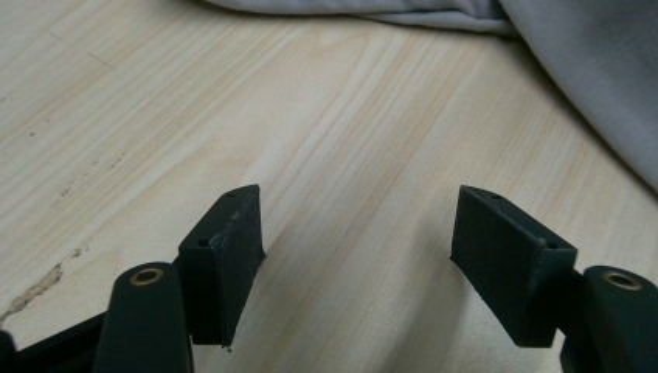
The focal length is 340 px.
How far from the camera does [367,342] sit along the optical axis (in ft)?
0.321

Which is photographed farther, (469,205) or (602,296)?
(469,205)

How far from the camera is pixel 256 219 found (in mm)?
92

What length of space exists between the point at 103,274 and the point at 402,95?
126mm

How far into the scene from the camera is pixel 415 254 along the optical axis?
109 millimetres

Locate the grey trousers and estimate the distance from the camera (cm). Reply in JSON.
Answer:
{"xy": [590, 94], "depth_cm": 13.1}

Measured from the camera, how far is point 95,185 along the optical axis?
0.122 m

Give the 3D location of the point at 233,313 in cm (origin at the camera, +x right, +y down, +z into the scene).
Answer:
(-2.1, 2.8, 7.4)

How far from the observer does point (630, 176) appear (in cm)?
11.9

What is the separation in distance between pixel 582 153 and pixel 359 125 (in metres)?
0.084

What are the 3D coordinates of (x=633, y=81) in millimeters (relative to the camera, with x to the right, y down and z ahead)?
(121, -41, 131)

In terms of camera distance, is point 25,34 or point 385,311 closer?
point 385,311

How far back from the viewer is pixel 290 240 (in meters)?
0.112

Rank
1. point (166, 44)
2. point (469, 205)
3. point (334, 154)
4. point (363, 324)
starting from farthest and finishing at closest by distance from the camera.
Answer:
point (166, 44) → point (334, 154) → point (363, 324) → point (469, 205)

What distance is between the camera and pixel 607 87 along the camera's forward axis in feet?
0.432

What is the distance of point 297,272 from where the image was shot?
10.7cm

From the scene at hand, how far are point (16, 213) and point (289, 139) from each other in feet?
0.328

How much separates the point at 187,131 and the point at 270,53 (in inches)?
2.00
